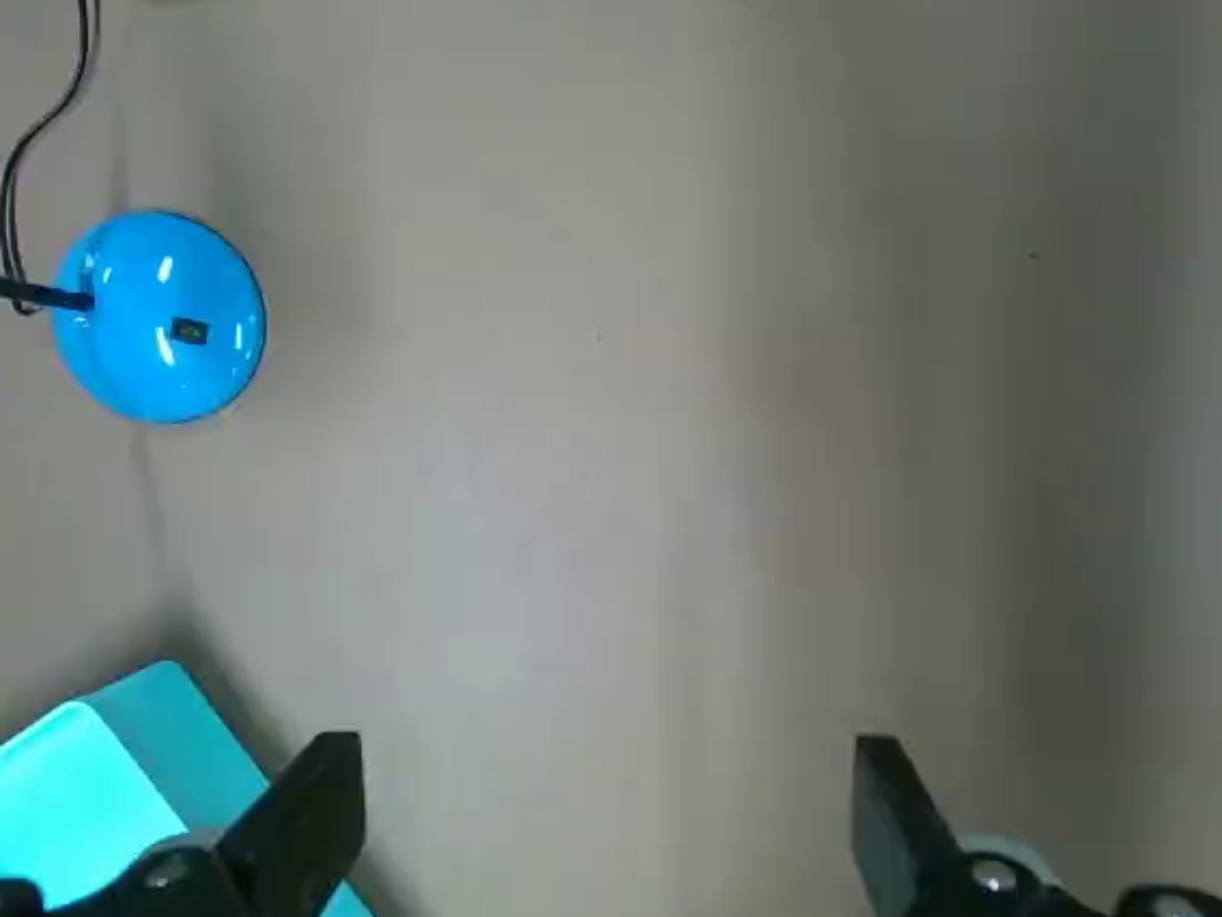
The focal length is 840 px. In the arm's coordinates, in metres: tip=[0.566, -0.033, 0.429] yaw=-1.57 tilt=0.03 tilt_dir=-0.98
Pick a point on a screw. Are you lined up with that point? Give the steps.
Screw: pixel (1173, 907)
Going straight down, the gripper lands at: (642, 480)
Offset right in the picture ~ 0.063 m
Offset up in the picture ~ 0.011 m (measured in the arm's xy plane; from this camera angle, the point appears below the landing spot)
Picture right, in the arm's axes = (cos(yaw), sin(yaw)) = (cos(-1.57), sin(-1.57)) = (0.001, -1.000)
Picture up, in the arm's axes = (-sin(yaw), cos(yaw)) = (1.000, 0.001)
Move = offset right * picture right + offset up * picture up = 0.063 * (0.001, -1.000) + 0.011 * (1.000, 0.001) = (0.011, -0.063) m
Target = tip + move = (0.566, -0.033) + (0.011, -0.063) = (0.577, -0.096) m
Length of the move = sqrt(0.011**2 + (-0.063)**2) = 0.064 m
Lined up (within 0.02 m)? 0.064 >= 0.02, so no
